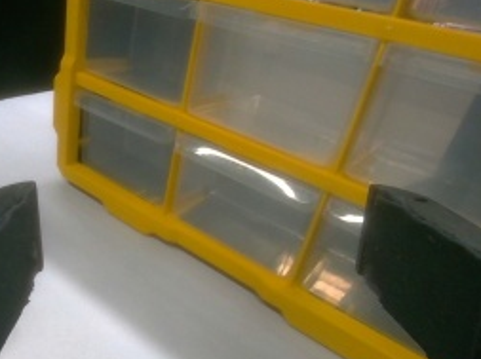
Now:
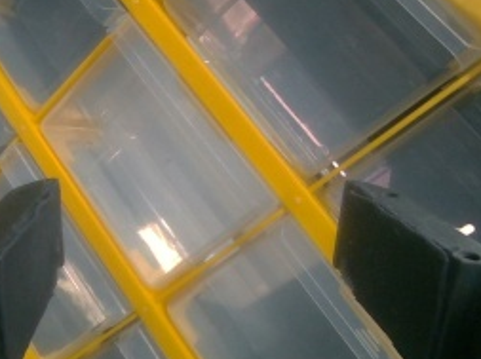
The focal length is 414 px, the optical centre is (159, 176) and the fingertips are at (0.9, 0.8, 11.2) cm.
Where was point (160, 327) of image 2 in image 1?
[350, 188]
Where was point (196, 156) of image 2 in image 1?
[302, 54]
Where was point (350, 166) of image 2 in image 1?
out of view
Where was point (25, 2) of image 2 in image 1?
[133, 51]
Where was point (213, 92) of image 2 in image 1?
[286, 4]
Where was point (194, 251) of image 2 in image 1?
[343, 120]
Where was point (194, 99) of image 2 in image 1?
[276, 19]
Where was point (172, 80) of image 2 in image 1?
[252, 17]
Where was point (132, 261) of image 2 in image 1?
[306, 159]
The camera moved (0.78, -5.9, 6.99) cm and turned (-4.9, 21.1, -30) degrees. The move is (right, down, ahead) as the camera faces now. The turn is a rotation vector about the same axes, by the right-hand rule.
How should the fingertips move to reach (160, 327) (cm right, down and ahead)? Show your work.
Same point in image 1: (350, 188)
Lens distortion: small
With the camera's turn undone = (350, 188) rotated by (4.9, -21.1, 30) degrees = (172, 203)
Parallax in y = 203 − 327 = -124 px
Pixels from centre = 203 − 176 = 27 px
Depth = (focal length × move down − pixels from centre × move ahead) ÷ parallax = (414 × (-5.9) − 27 × 6.99) ÷ (-124) = (-2442.6 − 188.73) ÷ (-124) = -2631.33 ÷ (-124) = 21.2 cm
Right of the camera = (x − centre x) × depth ÷ focal length = (160 − 159) × 21.2 ÷ 414 = 0.1 cm
Down from the camera = (y − centre y) × depth ÷ focal length = (327 − 176) × 21.2 ÷ 414 = 7.7 cm
Offset = (right, down, depth) − fingertips = (0.1, 7.7, 21.2) − (0.9, 0.8, 11.2) = (-0.8, 6.9, 10.0) cm
Between the fingers? no
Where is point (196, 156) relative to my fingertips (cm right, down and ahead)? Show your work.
Same point in image 1: (302, 54)
Lens distortion: small
With the camera's turn undone = (302, 54) rotated by (4.9, -21.1, 30) degrees = (199, 73)
Parallax in y = 73 − 156 = -83 px
Pixels from centre = 73 − 176 = -103 px
Depth = (focal length × move down − pixels from centre × move ahead) ÷ parallax = (414 × (-5.9) − (-103) × 6.99) ÷ (-83) = (-2442.6 − (-719.97)) ÷ (-83) = -1722.63 ÷ (-83) = 20.8 cm
Right of the camera = (x − centre x) × depth ÷ focal length = (196 − 159) × 20.8 ÷ 414 = 1.9 cm
Down from the camera = (y − centre y) × depth ÷ focal length = (156 − 176) × 20.8 ÷ 414 = -1.0 cm
Offset = (right, down, depth) − fingertips = (1.9, -1.0, 20.8) − (0.9, 0.8, 11.2) = (1.0, -1.8, 9.6) cm
Between the fingers? no
